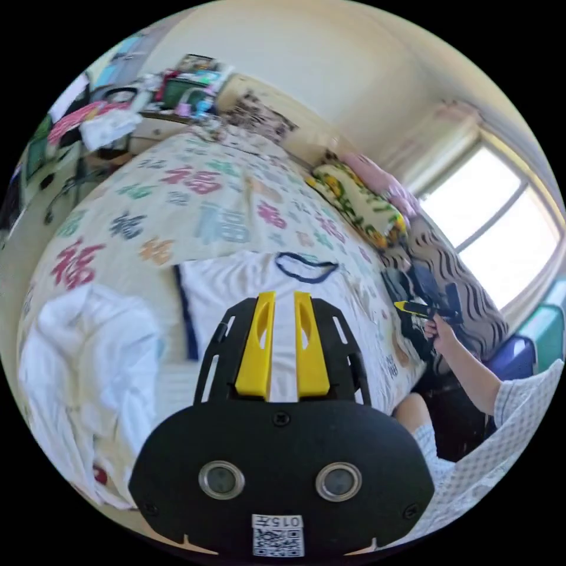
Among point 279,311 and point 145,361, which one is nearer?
point 145,361

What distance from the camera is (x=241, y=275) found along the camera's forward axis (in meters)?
0.490

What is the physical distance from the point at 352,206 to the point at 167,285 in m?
1.863

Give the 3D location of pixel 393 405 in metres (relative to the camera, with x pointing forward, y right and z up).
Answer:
(0.593, 0.534, -0.581)

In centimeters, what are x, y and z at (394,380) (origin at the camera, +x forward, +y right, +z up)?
(65.9, 55.5, -47.0)

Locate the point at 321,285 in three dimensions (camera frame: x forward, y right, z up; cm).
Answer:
(69.5, 15.1, 1.5)

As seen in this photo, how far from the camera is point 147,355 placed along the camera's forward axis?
212 mm

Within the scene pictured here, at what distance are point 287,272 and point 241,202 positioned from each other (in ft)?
1.364

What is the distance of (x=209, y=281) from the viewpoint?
0.417 meters

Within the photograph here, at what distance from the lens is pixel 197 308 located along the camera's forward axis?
14.35 inches

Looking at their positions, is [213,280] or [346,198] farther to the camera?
[346,198]

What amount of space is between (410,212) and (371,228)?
2.079 feet

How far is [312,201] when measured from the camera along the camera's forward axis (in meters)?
1.295

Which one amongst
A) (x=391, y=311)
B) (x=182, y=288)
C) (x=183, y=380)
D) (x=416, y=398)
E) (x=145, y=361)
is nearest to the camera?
(x=145, y=361)

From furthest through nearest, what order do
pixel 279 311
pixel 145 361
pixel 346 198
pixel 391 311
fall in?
pixel 346 198
pixel 391 311
pixel 279 311
pixel 145 361

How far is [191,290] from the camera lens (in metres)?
0.377

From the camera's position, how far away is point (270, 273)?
56.3 centimetres

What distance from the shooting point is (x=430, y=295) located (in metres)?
1.029

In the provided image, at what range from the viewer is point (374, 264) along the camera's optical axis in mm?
1369

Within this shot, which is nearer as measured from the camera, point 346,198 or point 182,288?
point 182,288

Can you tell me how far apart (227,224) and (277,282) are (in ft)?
0.951

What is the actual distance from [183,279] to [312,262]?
0.549 meters

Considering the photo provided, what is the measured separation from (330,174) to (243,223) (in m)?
1.659
